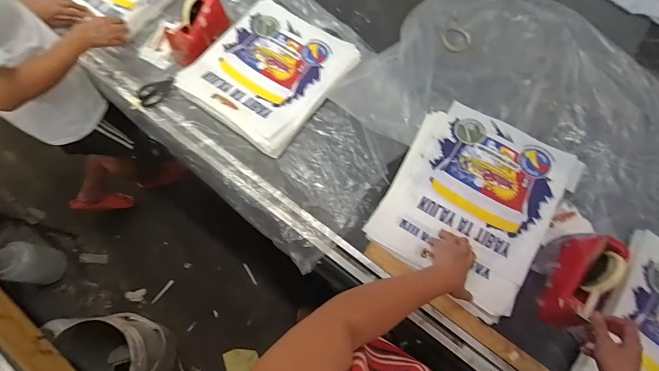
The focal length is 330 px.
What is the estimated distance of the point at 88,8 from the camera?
1.017 m

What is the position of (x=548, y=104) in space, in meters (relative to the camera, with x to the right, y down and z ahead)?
(0.570, -0.211, 0.871)

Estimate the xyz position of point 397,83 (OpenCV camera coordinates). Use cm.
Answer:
(18.2, -27.1, 89.2)

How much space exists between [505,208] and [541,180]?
0.362 feet

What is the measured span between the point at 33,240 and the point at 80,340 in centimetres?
56.4

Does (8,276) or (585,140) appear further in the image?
(8,276)

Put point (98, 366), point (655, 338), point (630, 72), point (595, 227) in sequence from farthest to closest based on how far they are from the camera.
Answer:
point (98, 366)
point (630, 72)
point (595, 227)
point (655, 338)

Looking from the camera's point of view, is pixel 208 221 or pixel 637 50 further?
pixel 208 221

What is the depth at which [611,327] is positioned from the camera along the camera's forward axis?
0.598m

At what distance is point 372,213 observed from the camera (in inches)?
31.18

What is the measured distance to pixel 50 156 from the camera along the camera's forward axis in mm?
1596

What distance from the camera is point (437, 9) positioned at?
3.394ft

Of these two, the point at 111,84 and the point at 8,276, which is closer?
the point at 111,84

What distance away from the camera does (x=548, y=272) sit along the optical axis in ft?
2.382

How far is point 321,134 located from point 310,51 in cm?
26.0

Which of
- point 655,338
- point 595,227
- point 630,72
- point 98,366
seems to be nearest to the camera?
point 655,338

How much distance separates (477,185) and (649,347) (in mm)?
441

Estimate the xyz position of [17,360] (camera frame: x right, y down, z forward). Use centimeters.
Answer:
(-62.5, 35.1, 67.1)

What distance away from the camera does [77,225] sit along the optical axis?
1.624 metres

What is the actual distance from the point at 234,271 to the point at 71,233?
81.8cm

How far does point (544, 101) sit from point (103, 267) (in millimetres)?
1892

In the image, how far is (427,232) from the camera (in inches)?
29.80

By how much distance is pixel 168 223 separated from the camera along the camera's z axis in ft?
5.446
